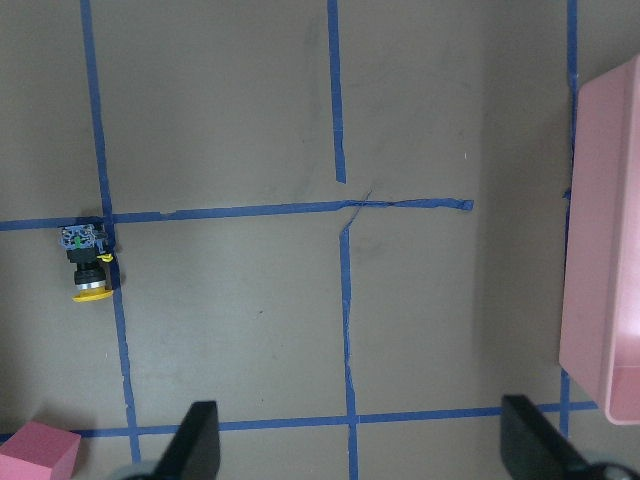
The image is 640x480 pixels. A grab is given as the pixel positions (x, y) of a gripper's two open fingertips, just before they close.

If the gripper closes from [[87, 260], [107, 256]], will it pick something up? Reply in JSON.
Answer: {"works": false, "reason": "too_narrow"}

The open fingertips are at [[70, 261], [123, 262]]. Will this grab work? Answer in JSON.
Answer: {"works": true}

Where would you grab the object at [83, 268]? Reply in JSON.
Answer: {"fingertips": [[72, 268], [123, 273]]}

